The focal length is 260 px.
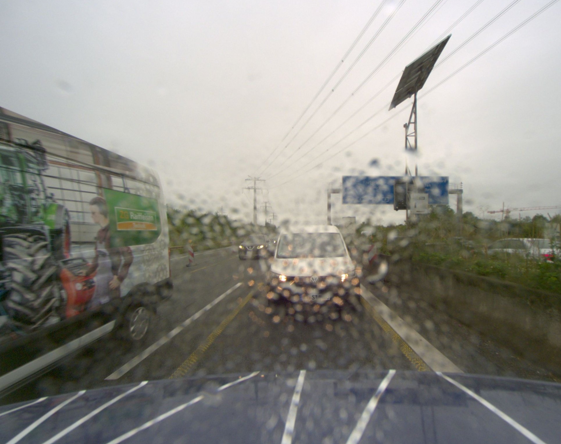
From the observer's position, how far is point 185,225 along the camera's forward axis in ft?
152

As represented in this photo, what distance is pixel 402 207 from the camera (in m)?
9.10

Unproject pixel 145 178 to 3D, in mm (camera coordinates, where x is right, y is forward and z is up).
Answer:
(-2100, 4484, 672)

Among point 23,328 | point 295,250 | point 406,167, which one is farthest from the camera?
point 406,167

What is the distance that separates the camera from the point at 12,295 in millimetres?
2299

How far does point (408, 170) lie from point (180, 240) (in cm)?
3350

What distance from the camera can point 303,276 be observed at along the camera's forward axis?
15.6 ft

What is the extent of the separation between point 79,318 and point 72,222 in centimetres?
101

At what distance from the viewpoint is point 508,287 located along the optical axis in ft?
11.9

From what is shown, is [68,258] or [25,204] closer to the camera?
[25,204]

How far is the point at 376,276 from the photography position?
25.7ft

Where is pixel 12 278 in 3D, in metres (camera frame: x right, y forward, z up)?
(-2.14, 2.32, -0.47)

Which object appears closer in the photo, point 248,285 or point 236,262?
point 248,285

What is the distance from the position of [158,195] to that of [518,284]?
5971 mm

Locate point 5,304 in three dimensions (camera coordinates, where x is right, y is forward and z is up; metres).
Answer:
(-2.11, 2.22, -0.65)

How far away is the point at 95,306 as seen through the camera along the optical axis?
10.2 feet

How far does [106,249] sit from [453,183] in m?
45.3

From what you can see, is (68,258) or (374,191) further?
(374,191)

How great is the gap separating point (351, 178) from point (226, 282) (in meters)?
33.3

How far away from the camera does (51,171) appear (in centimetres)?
284

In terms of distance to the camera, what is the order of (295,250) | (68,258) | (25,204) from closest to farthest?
1. (25,204)
2. (68,258)
3. (295,250)

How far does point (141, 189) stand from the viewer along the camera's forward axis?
168 inches

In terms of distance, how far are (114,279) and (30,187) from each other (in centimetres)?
131
